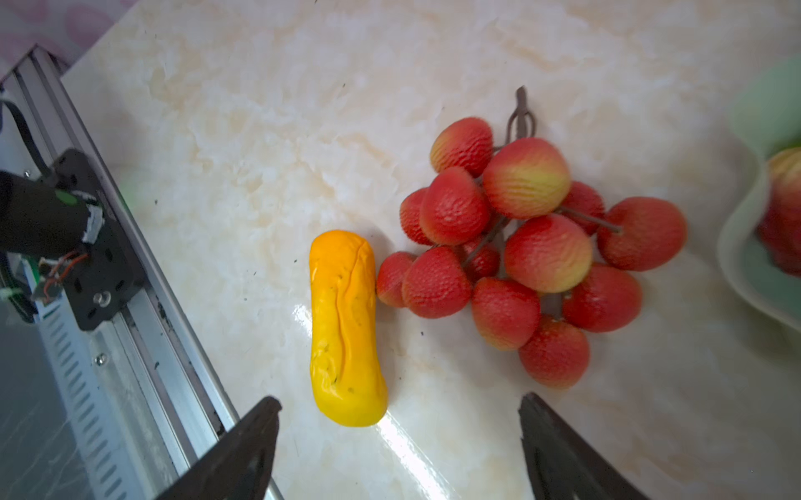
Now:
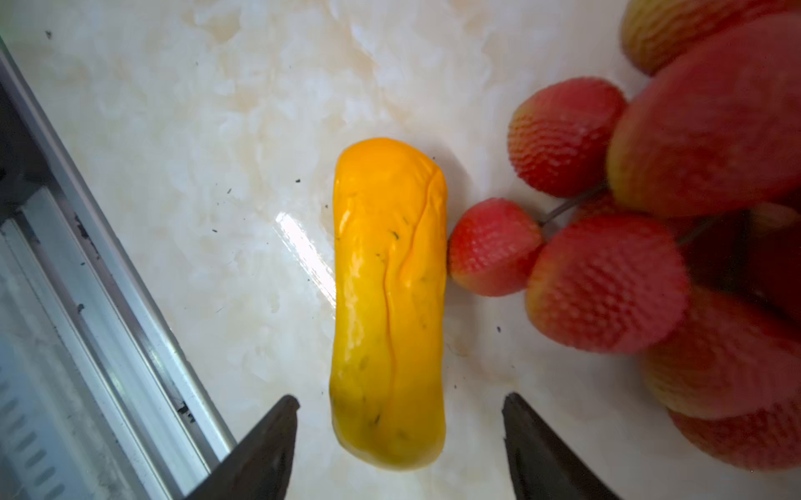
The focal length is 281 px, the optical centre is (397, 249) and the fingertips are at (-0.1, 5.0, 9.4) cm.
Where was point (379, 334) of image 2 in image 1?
[334, 331]
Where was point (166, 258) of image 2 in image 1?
[214, 322]
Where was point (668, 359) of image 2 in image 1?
[480, 319]
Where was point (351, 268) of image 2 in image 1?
[318, 298]
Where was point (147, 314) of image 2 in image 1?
[200, 362]
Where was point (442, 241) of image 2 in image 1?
[370, 277]
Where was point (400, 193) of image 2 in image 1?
[342, 255]
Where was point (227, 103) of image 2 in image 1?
[254, 223]
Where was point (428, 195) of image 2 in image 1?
[358, 254]
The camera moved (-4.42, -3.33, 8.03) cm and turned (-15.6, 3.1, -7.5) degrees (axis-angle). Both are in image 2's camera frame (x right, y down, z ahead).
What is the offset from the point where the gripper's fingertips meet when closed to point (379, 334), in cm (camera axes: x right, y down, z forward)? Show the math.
Match in image 1: (334, 331)
Lens distortion: small
Without the rotation = (334, 331) rotated by (15.6, -3.1, 7.5) degrees = (315, 243)
Shift in y = 243 - 334 = -91 px
Pixels from centre = 243 - 249 = -6 px
Depth = (focal length * move down - pixels from centre * move ahead) / shift = (281 * (-3.33) - (-6) * 8.03) / (-91) = (-935.73 - (-48.18)) / (-91) = -887.55 / (-91) = 9.8 cm
Right of the camera: about -0.6 cm
Down from the camera: about 2.7 cm
From the fingertips = (right, down, depth) - fingertips = (-0.6, 2.7, 9.8) - (-0.1, 5.0, 9.4) = (-0.5, -2.3, 0.4) cm
Would closing now pinch that exact spot? no
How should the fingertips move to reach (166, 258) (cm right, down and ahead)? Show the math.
Match in image 1: (214, 322)
Lens distortion: small, but non-square pixels can throw off triangulation
Depth by eye: about 15.4 cm
Right of the camera = (x - centre x) * depth / focal length = (166 - 397) * 15.4 / 281 = -12.7 cm
Down from the camera = (y - centre y) * depth / focal length = (258 - 249) * 15.4 / 281 = 0.5 cm
From the fingertips = (right, down, depth) - fingertips = (-12.7, 0.5, 15.4) - (-0.1, 5.0, 9.4) = (-12.6, -4.5, 6.0) cm
Would closing now pinch that exact spot? no
